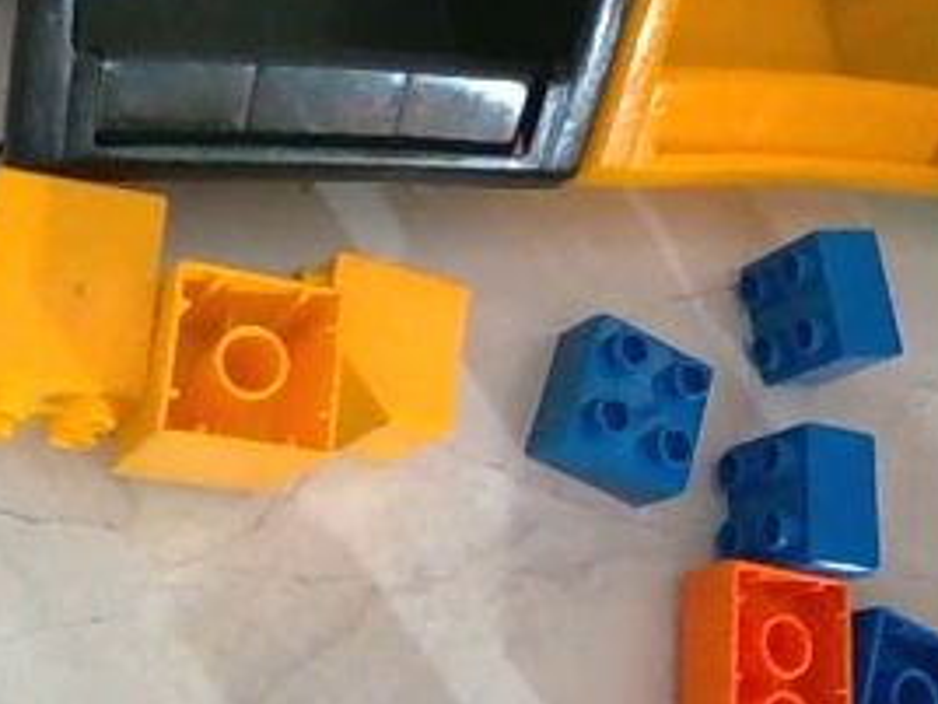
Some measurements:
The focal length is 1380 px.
Toward the blue brick seen at 628,397, does the orange brick seen at 761,632 need to move up or down in the image? -> Up.
Which way, right or left, should the orange brick seen at 761,632 be shifted to be centred horizontally in the image? -> Left.
Does the blue brick seen at 628,397 measure over 20 mm across? Return a boolean. -> True
Which horizontal direction should the blue brick seen at 628,397 be moved so that it is in the centre of the image, not off to one side? -> Left.
